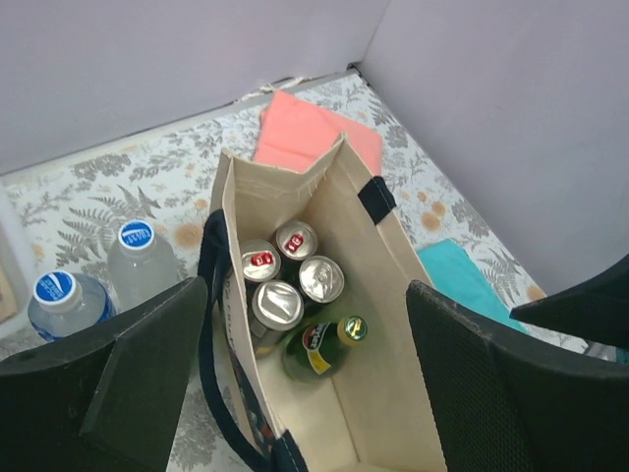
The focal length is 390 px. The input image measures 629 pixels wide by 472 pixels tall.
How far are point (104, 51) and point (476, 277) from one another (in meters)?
0.637

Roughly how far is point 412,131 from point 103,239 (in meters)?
0.649

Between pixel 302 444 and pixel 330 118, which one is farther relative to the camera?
pixel 330 118

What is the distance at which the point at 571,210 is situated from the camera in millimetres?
654

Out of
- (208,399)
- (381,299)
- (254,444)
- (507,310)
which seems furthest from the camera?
(507,310)

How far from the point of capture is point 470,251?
70.9 cm

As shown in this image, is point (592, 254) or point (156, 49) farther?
point (592, 254)

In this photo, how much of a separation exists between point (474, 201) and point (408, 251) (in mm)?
512

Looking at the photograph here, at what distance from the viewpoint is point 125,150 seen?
599mm

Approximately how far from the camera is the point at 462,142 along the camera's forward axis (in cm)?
76.2

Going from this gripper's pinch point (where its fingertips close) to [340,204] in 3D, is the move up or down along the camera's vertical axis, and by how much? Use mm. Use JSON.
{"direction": "up", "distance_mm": 57}

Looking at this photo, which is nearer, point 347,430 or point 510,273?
point 347,430

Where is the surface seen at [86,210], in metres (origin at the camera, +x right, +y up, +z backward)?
(-0.310, 0.040, -0.539)

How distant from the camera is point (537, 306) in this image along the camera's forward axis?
325mm

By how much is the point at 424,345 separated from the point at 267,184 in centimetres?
26.7

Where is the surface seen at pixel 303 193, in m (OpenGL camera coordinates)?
(-0.004, 0.047, -0.391)

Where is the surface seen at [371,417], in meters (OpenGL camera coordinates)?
(0.078, -0.213, -0.459)

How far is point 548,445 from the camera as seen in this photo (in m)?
0.063

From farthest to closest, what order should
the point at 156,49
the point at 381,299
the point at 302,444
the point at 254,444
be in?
the point at 156,49
the point at 302,444
the point at 381,299
the point at 254,444

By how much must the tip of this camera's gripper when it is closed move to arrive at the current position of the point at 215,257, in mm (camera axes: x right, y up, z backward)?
(-78, 3, -188)

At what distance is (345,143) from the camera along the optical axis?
0.382 m

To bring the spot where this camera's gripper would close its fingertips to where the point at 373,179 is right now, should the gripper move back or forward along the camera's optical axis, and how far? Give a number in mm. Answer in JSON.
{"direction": "forward", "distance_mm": 220}

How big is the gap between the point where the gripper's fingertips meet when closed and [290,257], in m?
0.299

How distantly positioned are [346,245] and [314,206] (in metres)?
0.063

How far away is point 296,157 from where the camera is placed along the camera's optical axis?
668 millimetres

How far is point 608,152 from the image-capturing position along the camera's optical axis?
57.9 centimetres

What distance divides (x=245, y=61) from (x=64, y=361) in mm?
678
